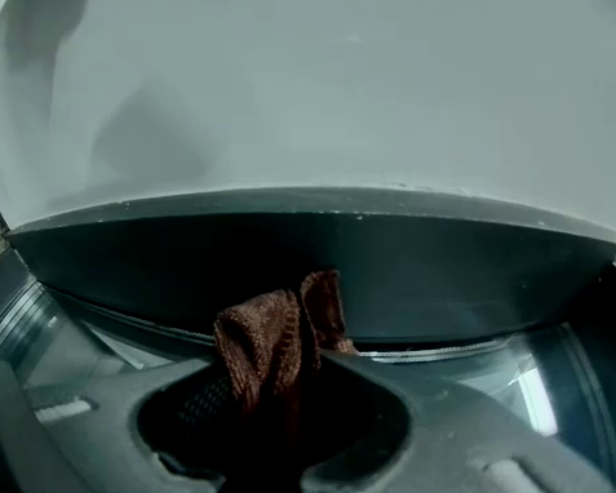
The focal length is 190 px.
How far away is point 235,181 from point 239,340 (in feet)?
0.275

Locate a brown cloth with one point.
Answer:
(270, 338)

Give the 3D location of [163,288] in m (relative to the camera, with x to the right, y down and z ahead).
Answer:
(-0.095, 0.028, 0.106)

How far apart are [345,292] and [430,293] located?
0.151ft

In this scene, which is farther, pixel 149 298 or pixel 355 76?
pixel 149 298

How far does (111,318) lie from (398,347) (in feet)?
0.924

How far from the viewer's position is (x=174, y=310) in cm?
11.8

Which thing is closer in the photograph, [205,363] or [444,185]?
[205,363]

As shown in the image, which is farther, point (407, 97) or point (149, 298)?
point (149, 298)

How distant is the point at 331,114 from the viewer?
0.277ft

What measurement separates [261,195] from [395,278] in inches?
3.13

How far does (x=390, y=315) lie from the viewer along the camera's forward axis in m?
0.105

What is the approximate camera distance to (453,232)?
0.076 meters

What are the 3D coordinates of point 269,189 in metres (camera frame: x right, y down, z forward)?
(-0.021, -0.032, 0.104)

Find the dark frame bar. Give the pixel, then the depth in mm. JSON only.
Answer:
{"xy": [377, 266], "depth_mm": 87}

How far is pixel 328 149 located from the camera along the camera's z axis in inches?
3.69

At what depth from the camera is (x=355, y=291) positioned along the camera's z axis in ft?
0.314

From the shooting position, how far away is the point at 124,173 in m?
0.098

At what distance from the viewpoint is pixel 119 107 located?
72 mm
